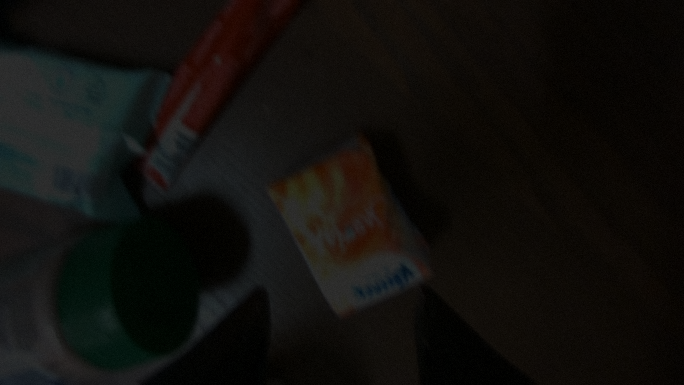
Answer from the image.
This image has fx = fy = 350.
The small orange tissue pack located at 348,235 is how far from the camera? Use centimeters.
15.7 cm.
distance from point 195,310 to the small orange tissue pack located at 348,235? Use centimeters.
9.4 cm.
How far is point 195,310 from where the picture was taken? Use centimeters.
18.2 cm.
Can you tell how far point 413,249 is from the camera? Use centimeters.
15.8 cm.
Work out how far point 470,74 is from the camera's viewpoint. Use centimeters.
17.3 cm.
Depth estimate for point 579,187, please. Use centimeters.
18.0 cm.
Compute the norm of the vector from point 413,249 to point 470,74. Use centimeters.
9.2 cm.
